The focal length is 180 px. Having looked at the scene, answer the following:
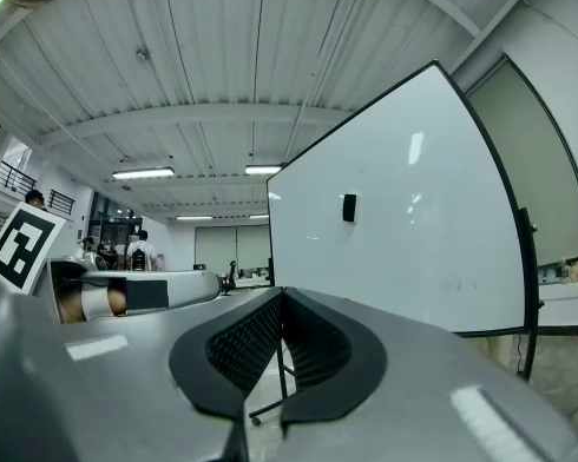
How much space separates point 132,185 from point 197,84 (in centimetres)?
264.4

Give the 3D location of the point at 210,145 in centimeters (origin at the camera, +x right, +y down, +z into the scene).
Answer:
(-110.5, -117.1, 217.7)

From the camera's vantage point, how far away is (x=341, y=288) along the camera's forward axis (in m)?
0.656

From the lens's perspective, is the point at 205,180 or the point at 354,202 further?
the point at 205,180

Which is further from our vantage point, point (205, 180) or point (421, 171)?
point (205, 180)

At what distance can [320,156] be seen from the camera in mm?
740

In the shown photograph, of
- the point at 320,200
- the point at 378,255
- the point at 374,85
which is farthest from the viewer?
the point at 374,85

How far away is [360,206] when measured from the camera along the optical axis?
0.591 m

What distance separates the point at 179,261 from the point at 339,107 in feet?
14.416

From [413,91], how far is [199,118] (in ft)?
6.061

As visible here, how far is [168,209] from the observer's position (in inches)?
135.13

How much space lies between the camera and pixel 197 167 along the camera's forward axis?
270.1 centimetres

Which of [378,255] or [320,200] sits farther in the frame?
[320,200]

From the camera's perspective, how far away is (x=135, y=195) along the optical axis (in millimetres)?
3110

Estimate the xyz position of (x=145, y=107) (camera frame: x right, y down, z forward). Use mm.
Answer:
(-1573, -1279, 1326)

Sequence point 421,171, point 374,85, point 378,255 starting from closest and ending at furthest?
point 421,171, point 378,255, point 374,85

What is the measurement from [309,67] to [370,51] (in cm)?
57.5

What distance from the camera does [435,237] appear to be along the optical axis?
0.401 metres

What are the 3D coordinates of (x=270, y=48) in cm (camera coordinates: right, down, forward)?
(-15.1, -145.5, 99.1)

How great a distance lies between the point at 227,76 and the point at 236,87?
0.158 meters

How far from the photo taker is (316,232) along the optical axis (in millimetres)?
763

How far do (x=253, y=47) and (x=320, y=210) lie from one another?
144.4 cm

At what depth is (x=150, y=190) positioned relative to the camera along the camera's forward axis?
3012mm
